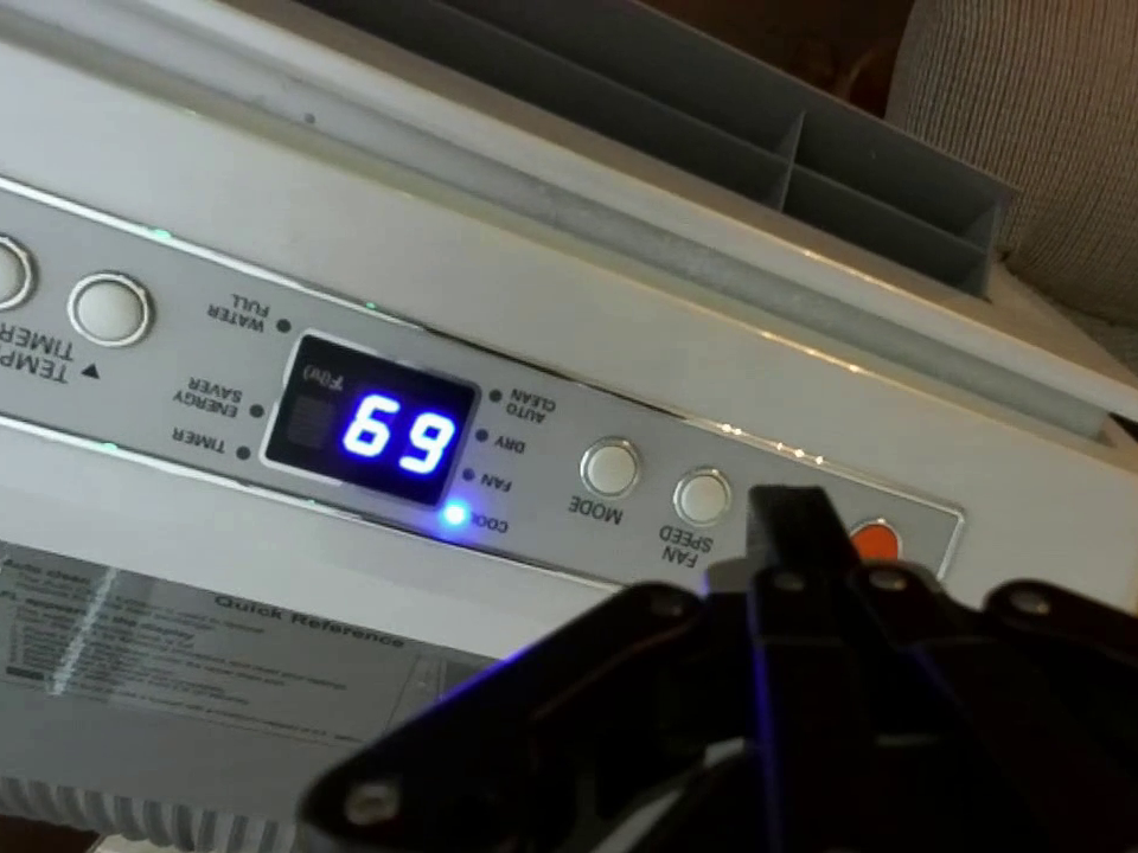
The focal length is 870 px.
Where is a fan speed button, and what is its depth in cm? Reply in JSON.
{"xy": [702, 496], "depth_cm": 22.3}
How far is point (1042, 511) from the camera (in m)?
0.250
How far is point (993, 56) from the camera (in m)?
0.538
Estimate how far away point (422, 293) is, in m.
0.198
